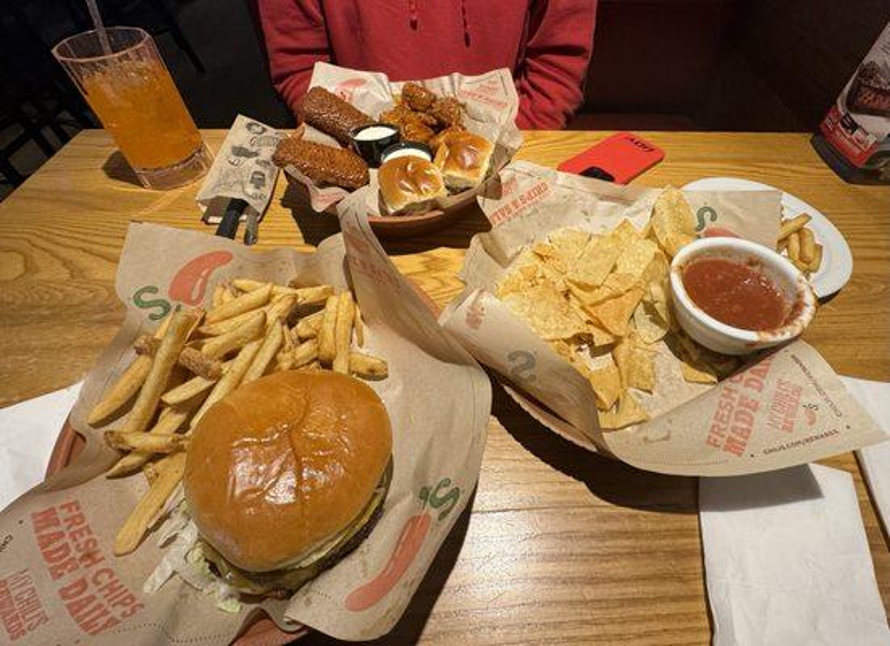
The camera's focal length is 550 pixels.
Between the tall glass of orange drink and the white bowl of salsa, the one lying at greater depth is the tall glass of orange drink.
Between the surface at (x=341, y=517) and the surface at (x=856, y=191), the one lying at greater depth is the surface at (x=856, y=191).
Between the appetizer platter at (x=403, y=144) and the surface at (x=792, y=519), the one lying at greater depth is the appetizer platter at (x=403, y=144).
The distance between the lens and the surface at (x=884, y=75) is 473 mm.
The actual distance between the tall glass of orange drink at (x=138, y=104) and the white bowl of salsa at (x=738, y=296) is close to 537 mm.
